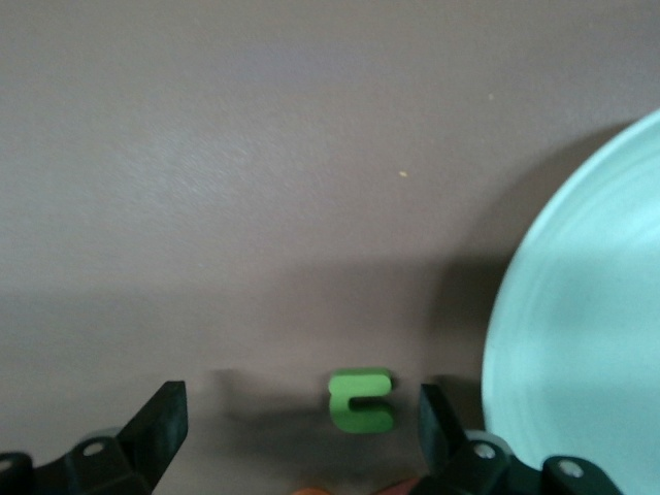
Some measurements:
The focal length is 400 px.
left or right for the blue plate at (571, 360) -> Right.
